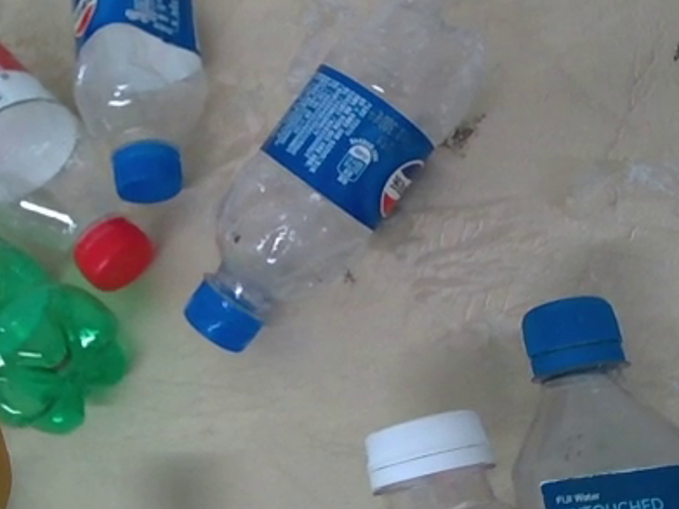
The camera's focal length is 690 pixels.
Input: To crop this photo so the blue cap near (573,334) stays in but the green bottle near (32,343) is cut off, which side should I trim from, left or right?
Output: left
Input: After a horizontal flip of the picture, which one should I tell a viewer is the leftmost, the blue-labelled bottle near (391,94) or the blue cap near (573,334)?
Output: the blue cap
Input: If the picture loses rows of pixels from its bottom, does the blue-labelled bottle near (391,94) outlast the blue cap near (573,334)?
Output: yes
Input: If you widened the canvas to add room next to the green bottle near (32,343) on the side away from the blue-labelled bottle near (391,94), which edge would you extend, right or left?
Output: left
